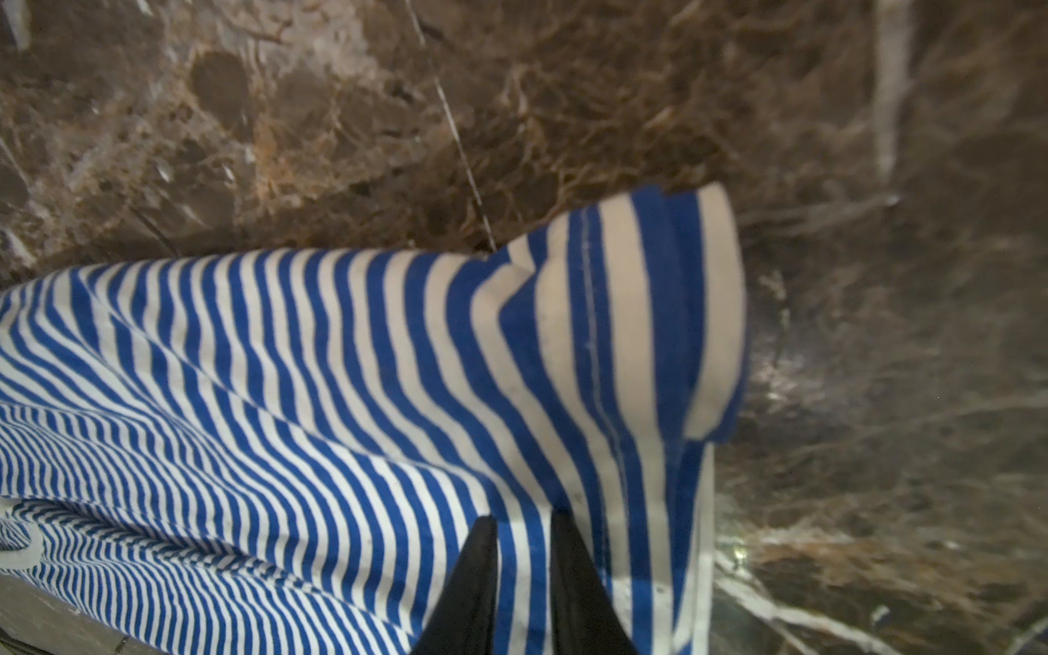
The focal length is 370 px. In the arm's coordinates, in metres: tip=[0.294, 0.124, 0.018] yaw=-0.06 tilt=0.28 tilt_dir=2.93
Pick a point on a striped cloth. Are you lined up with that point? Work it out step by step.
Striped cloth: at (271, 421)
Where the gripper would land: (525, 532)
Gap right in the image ≈ -0.080 m
Gap up in the image ≈ 0.014 m
Image right, in the arm's axes = (cos(yaw), sin(yaw)) = (cos(-0.06), sin(-0.06)) = (0.998, -0.060)
Image up, in the arm's axes = (-sin(yaw), cos(yaw)) = (0.060, 0.998)
Move = gap right × image right + gap up × image up = -0.080 × (0.998, -0.060) + 0.014 × (0.060, 0.998) = (-0.079, 0.019) m
New position = tip + move = (0.294, 0.124) + (-0.079, 0.019) = (0.215, 0.143) m
Length of the move = √((-0.079)² + 0.019²) = 0.081 m
Lined up (within 0.02 m)? 0.081 ≥ 0.02, so no
